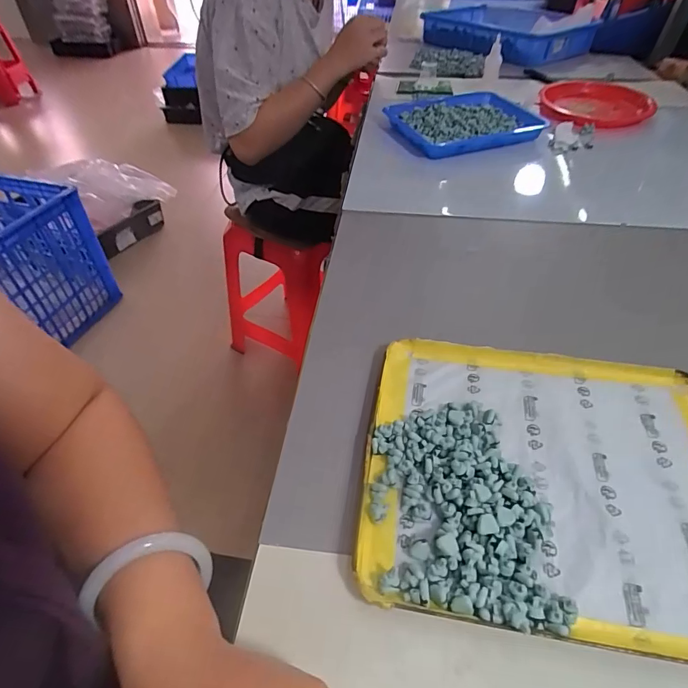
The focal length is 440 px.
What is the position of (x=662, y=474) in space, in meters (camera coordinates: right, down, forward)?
(0.213, 0.087, 0.291)

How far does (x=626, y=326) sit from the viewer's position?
65.9 centimetres

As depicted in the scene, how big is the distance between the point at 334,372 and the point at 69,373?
529 millimetres

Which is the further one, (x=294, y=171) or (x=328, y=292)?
(x=294, y=171)

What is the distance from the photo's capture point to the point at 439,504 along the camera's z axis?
0.896 ft

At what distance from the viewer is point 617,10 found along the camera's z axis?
1.037m

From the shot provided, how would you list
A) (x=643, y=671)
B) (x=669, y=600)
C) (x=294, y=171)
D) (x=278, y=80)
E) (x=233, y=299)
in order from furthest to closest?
(x=233, y=299) > (x=294, y=171) > (x=278, y=80) > (x=669, y=600) > (x=643, y=671)

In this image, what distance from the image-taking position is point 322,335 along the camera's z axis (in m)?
0.757

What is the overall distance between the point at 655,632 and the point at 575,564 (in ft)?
0.145

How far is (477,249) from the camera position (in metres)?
0.573

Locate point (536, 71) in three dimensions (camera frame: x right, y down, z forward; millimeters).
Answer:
(425, -602, 960)

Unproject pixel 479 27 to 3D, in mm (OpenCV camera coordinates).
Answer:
(329, -767, 1055)

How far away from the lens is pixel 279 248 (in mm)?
1088

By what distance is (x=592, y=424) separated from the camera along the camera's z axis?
317 millimetres

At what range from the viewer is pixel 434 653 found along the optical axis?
226 millimetres

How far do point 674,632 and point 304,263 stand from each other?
3.187ft

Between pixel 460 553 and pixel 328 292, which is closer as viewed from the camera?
pixel 460 553

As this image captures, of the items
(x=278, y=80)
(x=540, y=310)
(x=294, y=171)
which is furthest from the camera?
(x=294, y=171)

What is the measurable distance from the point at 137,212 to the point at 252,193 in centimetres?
129.6

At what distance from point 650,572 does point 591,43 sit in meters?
1.211

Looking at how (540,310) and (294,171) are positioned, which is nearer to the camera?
(540,310)

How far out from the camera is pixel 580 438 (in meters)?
0.311

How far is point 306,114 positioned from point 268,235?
0.994 feet
